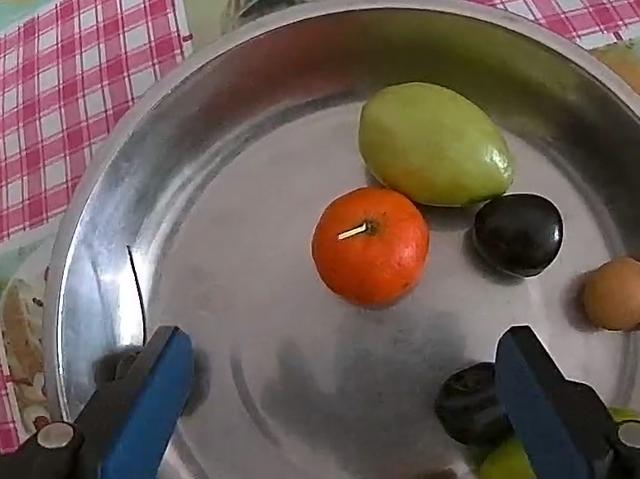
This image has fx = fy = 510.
Input: Scanning this image left to right, as in English, would you reach the dark plum after or before the centre?
Output: after
Input: The tray at (564, 102) would linger in the frame longest under a pan in which direction, right or left?
Output: right
Input: Which has less clearance from the photo's bottom edge, the large green fruit at (435, 146) or the dark plum?
Output: the dark plum
